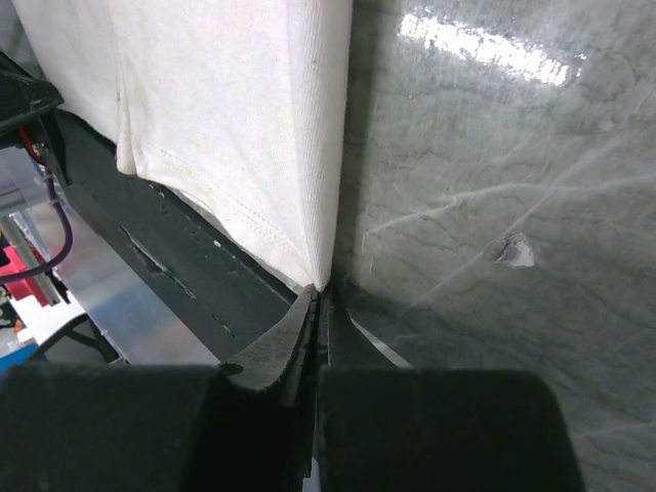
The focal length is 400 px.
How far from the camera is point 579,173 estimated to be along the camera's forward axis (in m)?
0.074

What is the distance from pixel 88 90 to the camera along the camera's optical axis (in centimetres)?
22.7

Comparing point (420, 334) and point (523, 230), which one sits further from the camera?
point (420, 334)

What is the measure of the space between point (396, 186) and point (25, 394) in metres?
0.088

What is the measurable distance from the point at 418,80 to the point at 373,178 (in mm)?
30

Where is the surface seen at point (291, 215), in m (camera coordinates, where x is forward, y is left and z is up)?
(0.145, 0.016, 0.010)

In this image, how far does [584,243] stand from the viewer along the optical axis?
7.9 centimetres

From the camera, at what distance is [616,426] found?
93 mm

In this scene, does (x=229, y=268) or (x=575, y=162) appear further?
(x=229, y=268)

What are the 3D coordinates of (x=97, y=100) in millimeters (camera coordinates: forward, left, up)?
(224, 134, 80)

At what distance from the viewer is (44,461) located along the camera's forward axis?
0.096 ft

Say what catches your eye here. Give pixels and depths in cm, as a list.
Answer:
- cloth (236,114): 14.2 cm

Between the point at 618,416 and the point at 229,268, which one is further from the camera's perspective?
the point at 229,268

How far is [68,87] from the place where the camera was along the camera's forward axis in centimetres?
24.3

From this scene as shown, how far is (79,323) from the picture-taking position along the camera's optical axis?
2168 millimetres

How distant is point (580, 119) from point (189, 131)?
0.489 ft

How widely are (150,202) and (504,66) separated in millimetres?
219

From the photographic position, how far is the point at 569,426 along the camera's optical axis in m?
0.102
